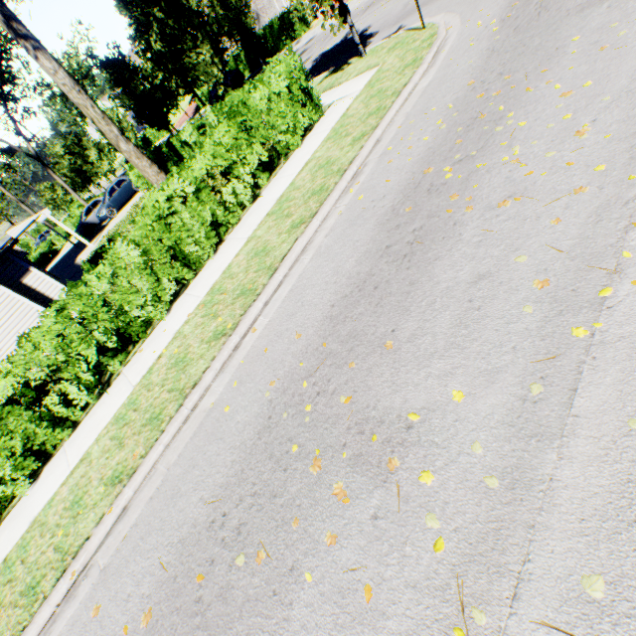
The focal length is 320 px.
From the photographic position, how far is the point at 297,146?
9.16 meters

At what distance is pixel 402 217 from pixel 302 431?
11.2 feet

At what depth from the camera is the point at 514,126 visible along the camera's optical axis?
459 cm

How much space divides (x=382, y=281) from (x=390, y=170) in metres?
2.77

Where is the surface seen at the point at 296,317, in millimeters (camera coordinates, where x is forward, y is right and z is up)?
(4898, -329, 8)

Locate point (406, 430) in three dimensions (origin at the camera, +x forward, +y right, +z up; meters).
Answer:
(2.96, 0.83, -1.05)

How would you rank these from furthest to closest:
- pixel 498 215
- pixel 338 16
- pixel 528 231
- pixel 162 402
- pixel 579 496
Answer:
pixel 338 16 → pixel 162 402 → pixel 498 215 → pixel 528 231 → pixel 579 496

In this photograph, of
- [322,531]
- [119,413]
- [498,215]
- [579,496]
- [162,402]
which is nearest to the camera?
[579,496]

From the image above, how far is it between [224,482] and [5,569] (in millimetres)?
4696

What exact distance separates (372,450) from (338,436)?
417 millimetres

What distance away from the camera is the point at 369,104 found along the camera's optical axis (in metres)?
8.05

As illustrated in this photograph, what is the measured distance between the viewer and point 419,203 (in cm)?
480

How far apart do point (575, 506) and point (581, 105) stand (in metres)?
4.75

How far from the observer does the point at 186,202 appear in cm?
831

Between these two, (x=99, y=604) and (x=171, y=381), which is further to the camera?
(x=171, y=381)

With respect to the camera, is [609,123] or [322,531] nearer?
[322,531]

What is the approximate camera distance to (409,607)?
225 cm

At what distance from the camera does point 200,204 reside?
25.2 ft

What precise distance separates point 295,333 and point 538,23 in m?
7.31

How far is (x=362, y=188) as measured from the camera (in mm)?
6062

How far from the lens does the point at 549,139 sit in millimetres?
4066

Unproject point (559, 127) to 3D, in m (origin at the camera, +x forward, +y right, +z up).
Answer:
(4.08, 3.10, 2.44)
